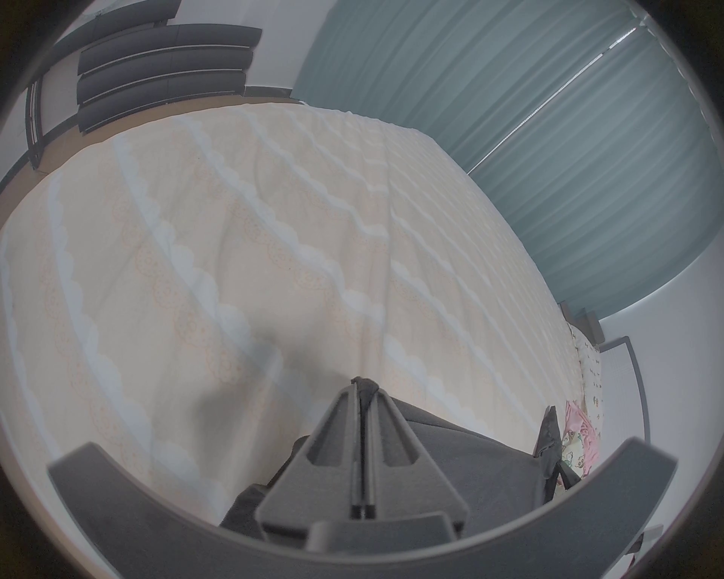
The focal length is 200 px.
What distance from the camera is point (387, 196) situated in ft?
0.829

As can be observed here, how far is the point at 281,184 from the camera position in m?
0.172

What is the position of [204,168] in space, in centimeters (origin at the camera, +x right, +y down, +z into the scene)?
(-14.3, -11.1, 13.0)

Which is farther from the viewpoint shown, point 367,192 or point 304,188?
point 367,192

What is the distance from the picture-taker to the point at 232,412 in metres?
0.081

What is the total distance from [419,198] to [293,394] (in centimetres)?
33.9

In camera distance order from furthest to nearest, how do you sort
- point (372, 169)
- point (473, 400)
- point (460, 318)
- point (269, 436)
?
point (372, 169), point (460, 318), point (473, 400), point (269, 436)

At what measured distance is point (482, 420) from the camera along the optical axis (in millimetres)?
171

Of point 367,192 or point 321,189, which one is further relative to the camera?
point 367,192

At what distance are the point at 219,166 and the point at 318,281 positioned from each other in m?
0.149

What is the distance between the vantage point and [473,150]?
3.265 ft

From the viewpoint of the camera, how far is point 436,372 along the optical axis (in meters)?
0.165

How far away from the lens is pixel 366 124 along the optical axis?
396mm

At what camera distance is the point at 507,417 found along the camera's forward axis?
0.195 m

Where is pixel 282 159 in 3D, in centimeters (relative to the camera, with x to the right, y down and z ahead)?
(-8.9, -14.8, 18.8)

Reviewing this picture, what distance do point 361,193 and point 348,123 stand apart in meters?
0.255

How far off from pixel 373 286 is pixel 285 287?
7.4 cm

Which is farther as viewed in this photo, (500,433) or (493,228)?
(493,228)

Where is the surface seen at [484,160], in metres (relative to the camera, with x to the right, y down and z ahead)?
(0.798, -0.835, 0.993)

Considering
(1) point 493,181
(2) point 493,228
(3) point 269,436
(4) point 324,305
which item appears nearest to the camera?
(3) point 269,436

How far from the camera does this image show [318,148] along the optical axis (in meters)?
0.235

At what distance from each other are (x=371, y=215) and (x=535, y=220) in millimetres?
1465

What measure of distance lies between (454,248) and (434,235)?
1.86 inches
